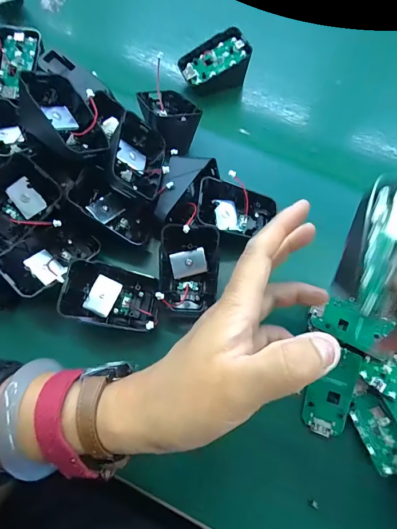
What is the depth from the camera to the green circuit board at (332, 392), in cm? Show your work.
Opposite edges: (343, 348), (320, 436)
Actual size across the view ≈ 6.7 cm
Size in pixels = √((343 − 320)² + (436 − 348)²) = 91 px
Focal length ≈ 330 px
Depth = focal length × actual size / size in pixels = 330 × 6.7 / 91 = 24.3 cm
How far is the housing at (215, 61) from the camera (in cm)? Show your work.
Opposite edges: (188, 85), (251, 46)
Actual size across the view ≈ 7.6 cm
Size in pixels = √((251 − 188)² + (85 − 46)²) = 74 px
Depth = focal length × actual size / size in pixels = 330 × 7.6 / 74 = 33.9 cm
